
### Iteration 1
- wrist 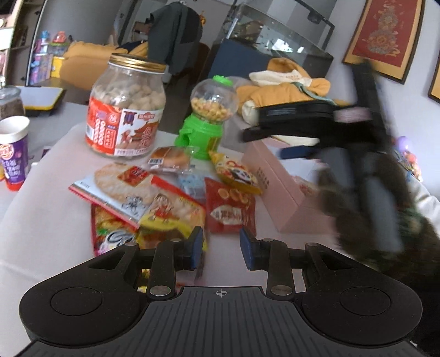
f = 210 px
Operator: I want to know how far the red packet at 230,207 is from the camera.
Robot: Close to 244 millimeters.
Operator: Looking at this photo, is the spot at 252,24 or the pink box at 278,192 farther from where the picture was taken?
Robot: Probably the spot at 252,24.

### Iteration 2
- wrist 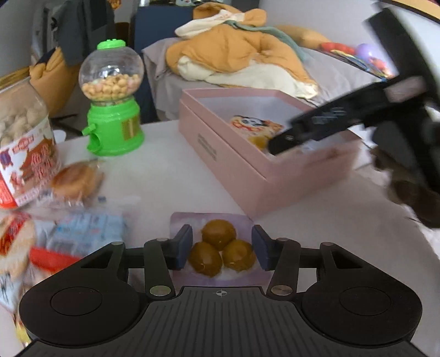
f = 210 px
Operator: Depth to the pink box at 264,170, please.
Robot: Looks like 164 millimeters.
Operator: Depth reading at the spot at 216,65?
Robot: The spot at 216,65 sits about 806 millimeters away.
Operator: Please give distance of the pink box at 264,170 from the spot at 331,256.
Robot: About 98 millimeters.
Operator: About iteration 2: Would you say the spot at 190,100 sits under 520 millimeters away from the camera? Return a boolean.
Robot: True
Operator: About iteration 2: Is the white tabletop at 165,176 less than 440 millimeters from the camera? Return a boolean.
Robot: True
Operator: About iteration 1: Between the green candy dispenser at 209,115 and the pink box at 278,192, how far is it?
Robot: Straight line: 168 millimeters.
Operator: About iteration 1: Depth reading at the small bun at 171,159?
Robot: About 279 millimeters from the camera.
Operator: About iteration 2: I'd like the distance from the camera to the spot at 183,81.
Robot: 918 millimeters or so.
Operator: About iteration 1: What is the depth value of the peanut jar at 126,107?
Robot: Around 233 millimeters.
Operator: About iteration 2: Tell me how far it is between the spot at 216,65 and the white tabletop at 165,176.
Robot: 769 millimeters or so.
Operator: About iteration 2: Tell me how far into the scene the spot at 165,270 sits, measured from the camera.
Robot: It's about 72 millimeters away.
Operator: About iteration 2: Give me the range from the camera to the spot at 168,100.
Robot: About 1038 millimeters from the camera.
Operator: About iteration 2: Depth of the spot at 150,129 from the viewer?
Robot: Approximately 308 millimeters.
